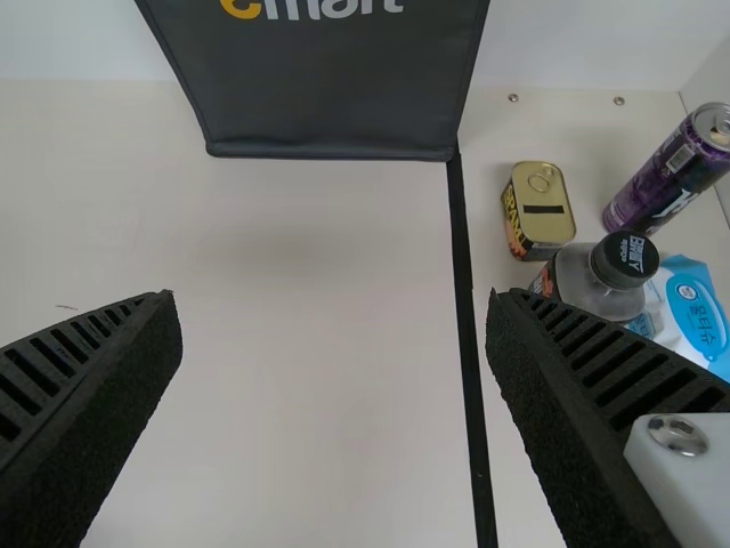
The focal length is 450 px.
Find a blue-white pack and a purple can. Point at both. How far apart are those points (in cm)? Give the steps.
Blue-white pack: at (682, 319), depth ≈ 41.1 cm
Purple can: at (690, 162), depth ≈ 39.1 cm
Offset in the image plane ≈ 14.0 cm
Depth offset = 41.1 - 39.1 = 2.0 cm
Straight-line distance = √(offset in the image plane² + depth offset²) = √(14.0² + 2.0²) = 14.1 cm
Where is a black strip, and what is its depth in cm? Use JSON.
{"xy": [485, 520], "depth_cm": 38.6}
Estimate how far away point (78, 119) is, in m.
0.569
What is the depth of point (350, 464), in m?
0.403
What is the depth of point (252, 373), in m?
0.435
